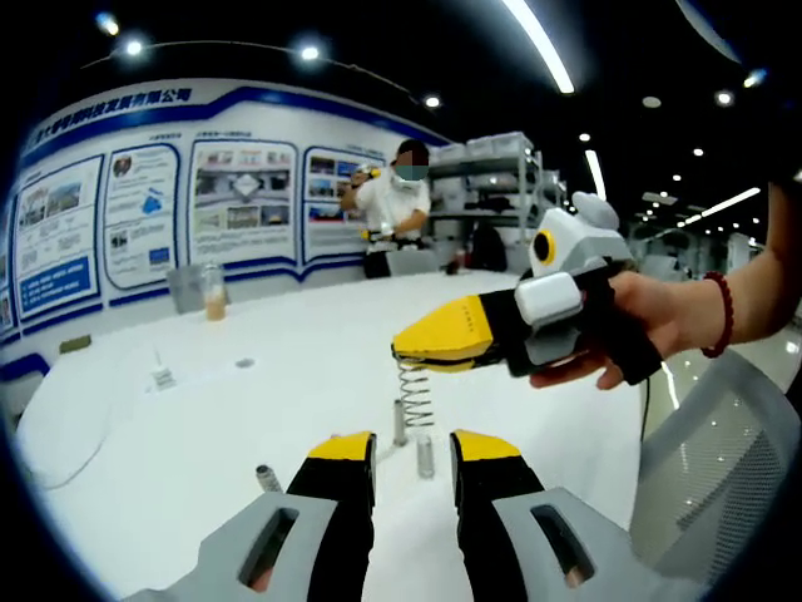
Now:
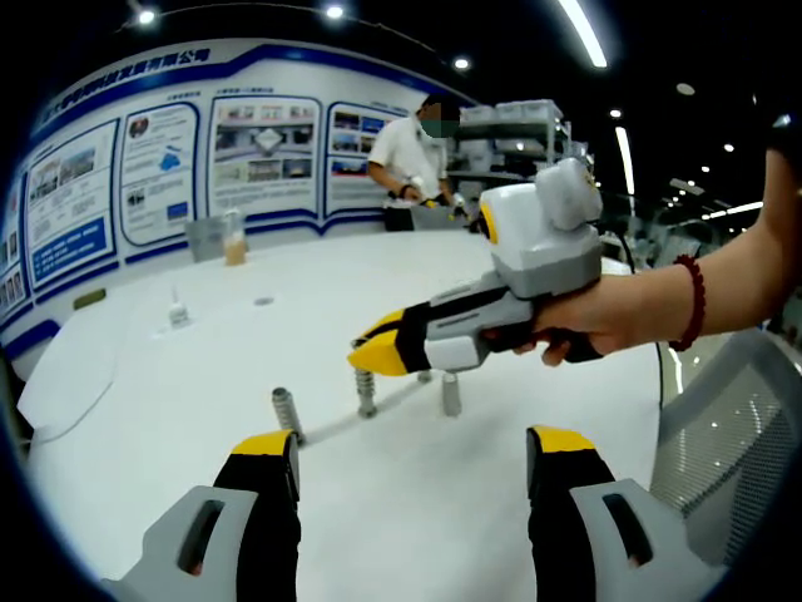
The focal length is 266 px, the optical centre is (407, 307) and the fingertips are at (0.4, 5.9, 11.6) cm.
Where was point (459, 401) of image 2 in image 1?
[433, 462]
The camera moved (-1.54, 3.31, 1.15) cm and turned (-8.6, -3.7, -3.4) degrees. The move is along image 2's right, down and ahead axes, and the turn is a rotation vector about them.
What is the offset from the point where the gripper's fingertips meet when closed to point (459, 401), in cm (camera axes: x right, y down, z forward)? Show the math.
Match in image 1: (433, 462)
Lens distortion: too large to triangulate
Depth by eye ≈ 24.0 cm
Right of the camera ≈ 5.0 cm
Down from the camera ≈ 9.0 cm
From the fingertips = (right, down, depth) − fingertips = (5.0, 9.0, 24.0) − (0.4, 5.9, 11.6) = (4.6, 3.1, 12.4) cm
Between the fingers? no
